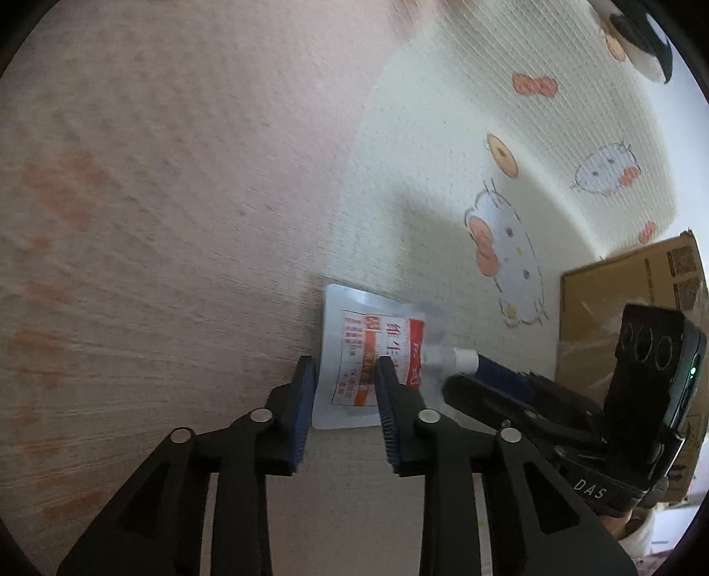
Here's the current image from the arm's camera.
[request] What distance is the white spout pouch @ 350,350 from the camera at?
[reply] The camera is separated from the white spout pouch @ 350,350 by 5.0in.
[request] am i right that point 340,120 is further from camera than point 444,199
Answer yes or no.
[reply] no
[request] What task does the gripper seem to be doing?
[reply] Picking up a small pouch
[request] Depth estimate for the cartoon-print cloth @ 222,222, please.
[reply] In this image, the depth of the cartoon-print cloth @ 222,222 is roughly 4.9in.
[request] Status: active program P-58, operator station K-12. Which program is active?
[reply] P-58
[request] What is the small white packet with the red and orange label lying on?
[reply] It is lying on a pale cloth with a cartoon print.
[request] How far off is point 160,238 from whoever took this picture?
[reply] The distance between the lens and point 160,238 is 4.4in.
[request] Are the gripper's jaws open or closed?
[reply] The gripper's jaws are open.
